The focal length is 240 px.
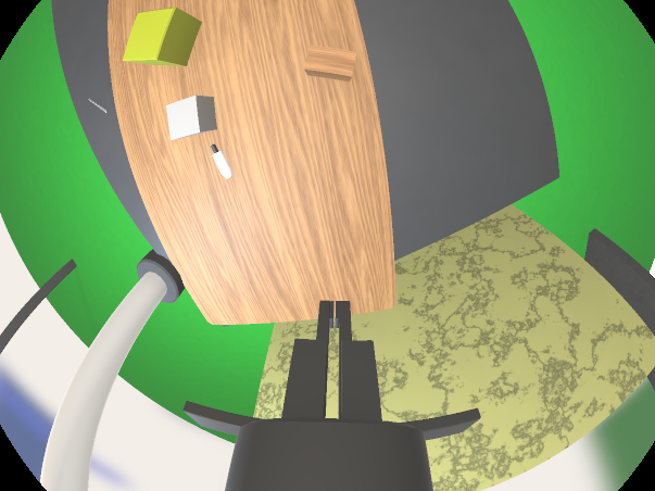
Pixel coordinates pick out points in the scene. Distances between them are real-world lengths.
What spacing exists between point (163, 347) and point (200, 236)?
2058 millimetres

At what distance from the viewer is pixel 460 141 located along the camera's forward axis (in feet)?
0.712

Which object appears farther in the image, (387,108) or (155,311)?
(155,311)

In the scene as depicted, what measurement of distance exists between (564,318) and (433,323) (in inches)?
8.22

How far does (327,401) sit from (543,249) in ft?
1.472

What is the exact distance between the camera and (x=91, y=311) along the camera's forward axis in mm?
1523

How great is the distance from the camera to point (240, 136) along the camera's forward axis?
0.733 feet

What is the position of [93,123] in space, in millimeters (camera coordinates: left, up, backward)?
(356, 182, -195)

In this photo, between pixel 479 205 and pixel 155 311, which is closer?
pixel 479 205

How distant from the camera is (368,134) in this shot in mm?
221

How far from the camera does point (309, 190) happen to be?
25.4 cm

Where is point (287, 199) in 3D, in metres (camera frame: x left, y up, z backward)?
(0.045, 0.052, -0.259)

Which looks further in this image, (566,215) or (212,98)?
(566,215)

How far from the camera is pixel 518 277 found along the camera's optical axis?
293 millimetres

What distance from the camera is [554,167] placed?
0.214m

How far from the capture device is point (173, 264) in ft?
1.028

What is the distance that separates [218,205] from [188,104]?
0.418ft
